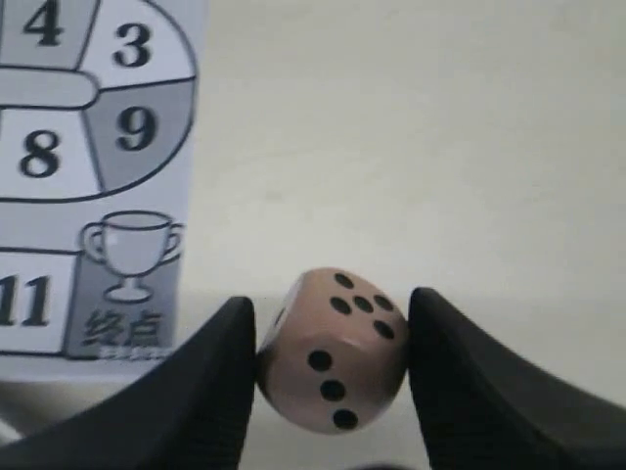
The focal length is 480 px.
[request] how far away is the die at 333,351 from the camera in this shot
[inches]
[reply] roughly 3.7 in
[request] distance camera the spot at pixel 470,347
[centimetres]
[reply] roughly 9.2 cm
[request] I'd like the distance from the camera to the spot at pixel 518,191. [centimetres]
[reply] roughly 24.4 cm
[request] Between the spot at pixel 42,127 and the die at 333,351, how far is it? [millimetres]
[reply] roughly 210 mm
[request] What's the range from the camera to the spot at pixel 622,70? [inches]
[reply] roughly 10.0 in
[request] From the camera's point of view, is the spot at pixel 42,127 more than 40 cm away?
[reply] nope
